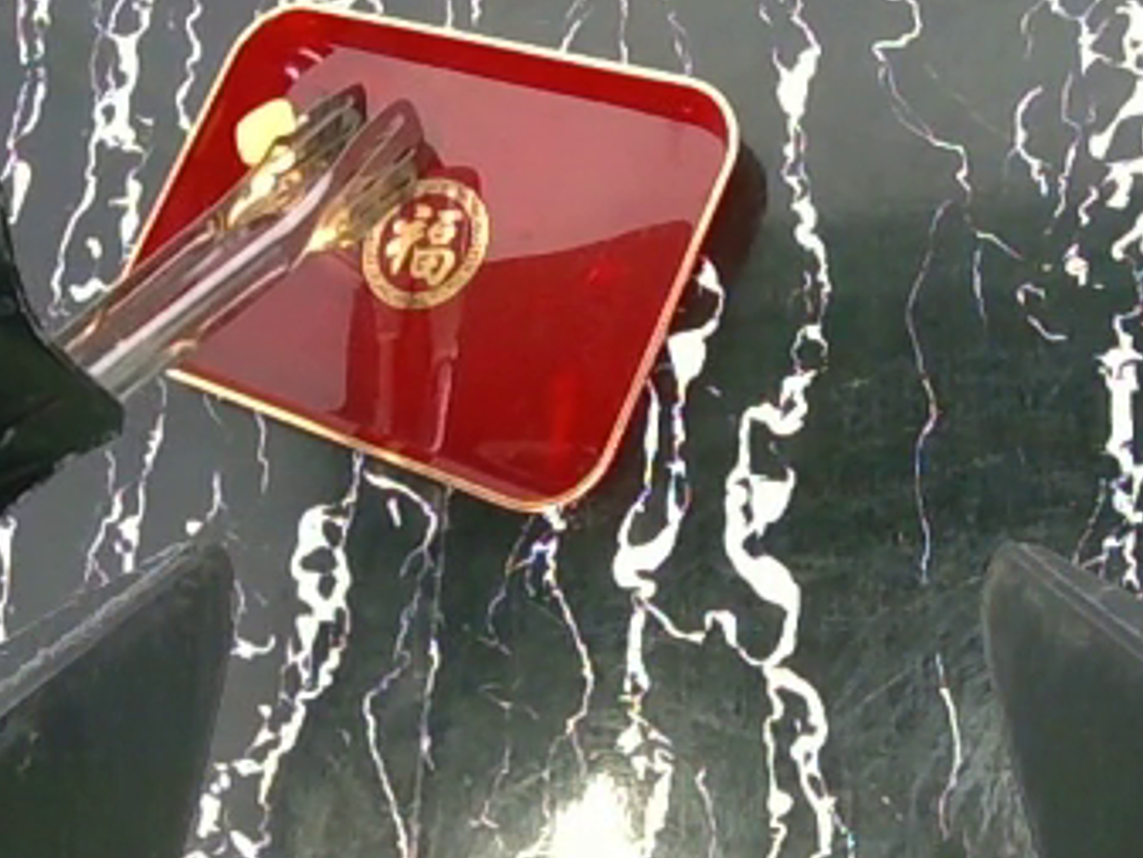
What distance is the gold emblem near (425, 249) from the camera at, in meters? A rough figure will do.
About 0.52 m.
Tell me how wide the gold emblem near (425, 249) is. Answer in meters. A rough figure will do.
About 0.06 m.
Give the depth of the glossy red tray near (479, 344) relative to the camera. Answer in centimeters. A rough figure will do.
About 50 cm.
